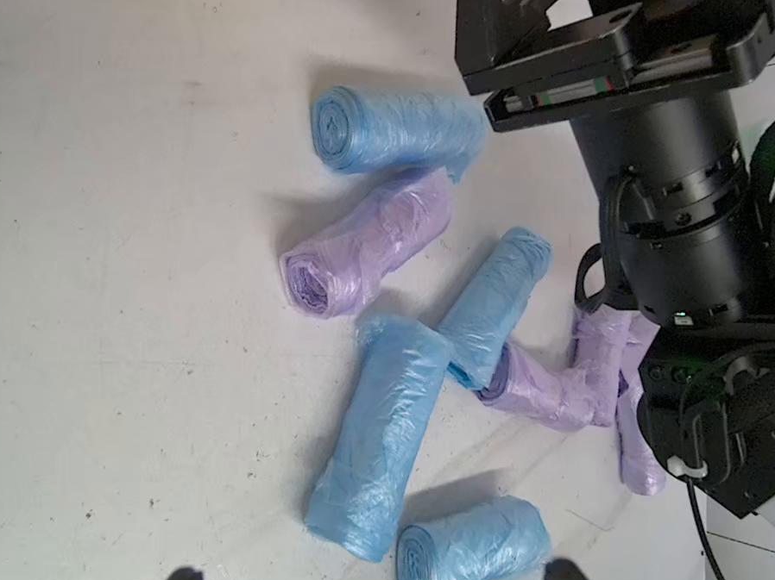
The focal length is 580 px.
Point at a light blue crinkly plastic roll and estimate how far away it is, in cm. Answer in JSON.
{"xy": [491, 302], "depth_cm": 35.5}
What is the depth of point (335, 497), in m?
0.28
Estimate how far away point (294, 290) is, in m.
0.28
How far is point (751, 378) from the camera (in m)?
0.24
